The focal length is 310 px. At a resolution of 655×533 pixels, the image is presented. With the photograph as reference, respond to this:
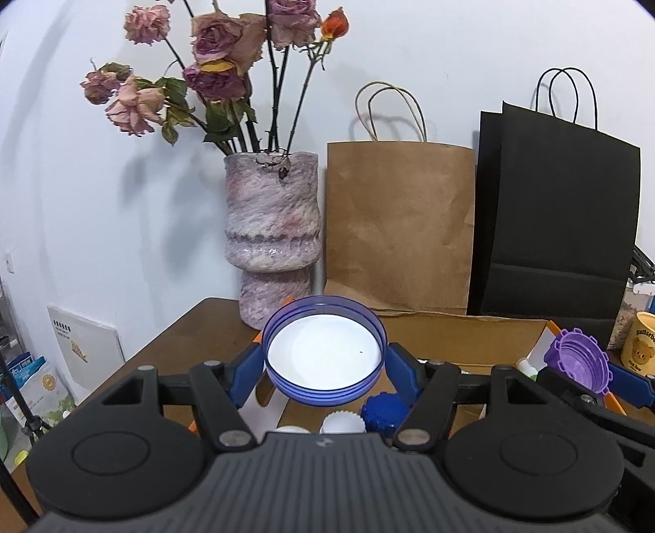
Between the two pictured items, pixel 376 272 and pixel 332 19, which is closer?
pixel 332 19

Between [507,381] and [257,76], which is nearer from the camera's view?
[507,381]

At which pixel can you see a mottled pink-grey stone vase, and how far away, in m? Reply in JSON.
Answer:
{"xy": [272, 234], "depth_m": 0.360}

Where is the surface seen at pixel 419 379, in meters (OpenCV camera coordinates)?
(0.034, 0.039, 0.103)

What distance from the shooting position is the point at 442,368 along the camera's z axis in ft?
0.32

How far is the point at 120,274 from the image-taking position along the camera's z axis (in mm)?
605

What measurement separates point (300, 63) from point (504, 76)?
1.061 feet

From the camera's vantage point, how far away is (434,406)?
0.07 meters

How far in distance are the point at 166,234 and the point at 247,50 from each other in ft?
1.36

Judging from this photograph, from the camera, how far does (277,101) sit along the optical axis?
0.977ft

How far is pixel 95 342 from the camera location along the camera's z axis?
2.300ft

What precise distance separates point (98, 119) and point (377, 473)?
0.79m

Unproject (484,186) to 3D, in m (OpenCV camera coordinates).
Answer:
(0.212, -0.116, 0.359)

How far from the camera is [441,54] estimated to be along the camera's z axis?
1.156ft

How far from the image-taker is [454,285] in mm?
386

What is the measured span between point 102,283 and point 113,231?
161 millimetres

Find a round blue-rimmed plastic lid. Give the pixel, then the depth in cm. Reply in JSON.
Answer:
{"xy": [324, 361], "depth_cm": 15.3}

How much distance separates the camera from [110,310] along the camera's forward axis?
65.4 centimetres

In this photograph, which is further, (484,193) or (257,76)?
(257,76)
